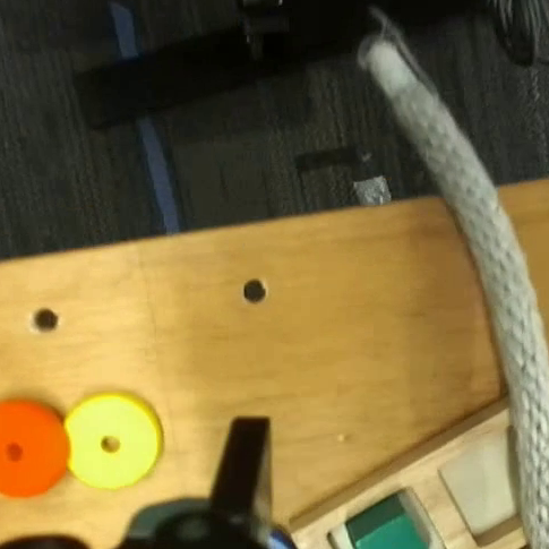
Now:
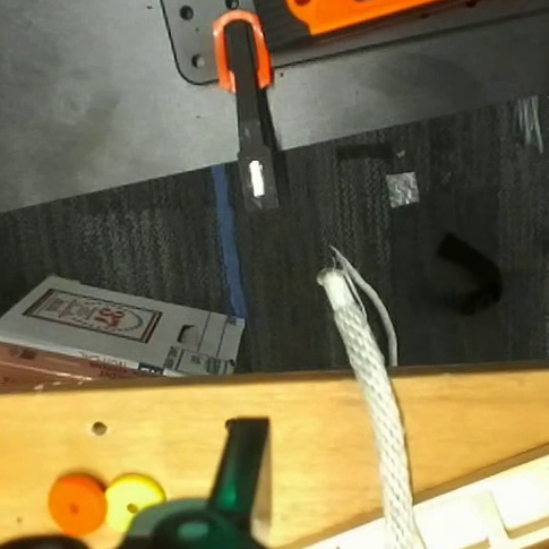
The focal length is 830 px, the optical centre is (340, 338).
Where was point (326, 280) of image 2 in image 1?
[371, 54]
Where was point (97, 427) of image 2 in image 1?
[42, 318]
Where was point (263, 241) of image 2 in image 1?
hidden
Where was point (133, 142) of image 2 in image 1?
out of view
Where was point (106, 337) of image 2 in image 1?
hidden
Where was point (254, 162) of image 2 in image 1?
out of view
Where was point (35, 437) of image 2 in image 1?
out of view
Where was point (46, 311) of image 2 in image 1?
out of view
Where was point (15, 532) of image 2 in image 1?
out of view
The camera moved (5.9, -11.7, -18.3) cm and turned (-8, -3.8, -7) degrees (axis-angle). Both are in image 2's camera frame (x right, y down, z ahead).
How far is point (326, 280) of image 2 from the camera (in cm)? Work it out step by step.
Same point in image 1: (371, 54)
Lens distortion: small
Without the rotation = (371, 54) rotated by (8, 3.8, 7) degrees = (474, -75)
Shift in y = -75 - 280 = -355 px
Pixels from centre = -75 - 338 = -413 px
Depth = (focal length * move down - pixels from centre * move ahead) / shift = (830 * (-11.7) - (-413) * (-18.3)) / (-355) = (-9711 - 7557.9) / (-355) = -17268.9 / (-355) = 48.6 cm
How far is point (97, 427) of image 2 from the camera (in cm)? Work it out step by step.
Same point in image 1: (42, 318)
Lens distortion: small
Without the rotation = (42, 318) rotated by (8, 3.8, 7) degrees = (110, 170)
Shift in y = 170 - 427 = -257 px
Pixels from centre = 170 - 338 = -168 px
Depth = (focal length * move down - pixels from centre * move ahead) / shift = (830 * (-11.7) - (-168) * (-18.3)) / (-257) = (-9711 - 3074.4) / (-257) = -12785.4 / (-257) = 49.7 cm
